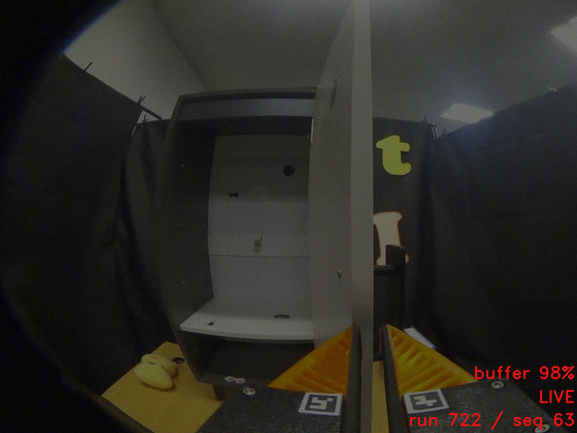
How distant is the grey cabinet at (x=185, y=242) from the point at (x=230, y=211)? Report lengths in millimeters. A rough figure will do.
About 222 mm.
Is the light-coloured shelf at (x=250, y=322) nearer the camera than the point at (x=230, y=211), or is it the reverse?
The light-coloured shelf at (x=250, y=322).
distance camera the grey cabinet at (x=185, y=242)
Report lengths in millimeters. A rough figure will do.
About 637 mm.
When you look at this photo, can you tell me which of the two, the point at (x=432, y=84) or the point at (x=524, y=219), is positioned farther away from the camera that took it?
The point at (x=432, y=84).
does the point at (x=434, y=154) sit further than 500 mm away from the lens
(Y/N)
Y.
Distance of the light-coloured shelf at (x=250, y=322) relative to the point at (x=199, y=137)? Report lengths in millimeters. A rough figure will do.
About 600 mm.
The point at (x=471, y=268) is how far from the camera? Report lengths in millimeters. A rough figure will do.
About 890 mm.
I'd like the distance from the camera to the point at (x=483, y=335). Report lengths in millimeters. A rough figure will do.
About 729 mm.
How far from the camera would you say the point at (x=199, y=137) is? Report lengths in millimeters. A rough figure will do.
About 696 mm.
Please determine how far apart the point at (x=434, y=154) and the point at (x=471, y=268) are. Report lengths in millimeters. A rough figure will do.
About 824 mm.
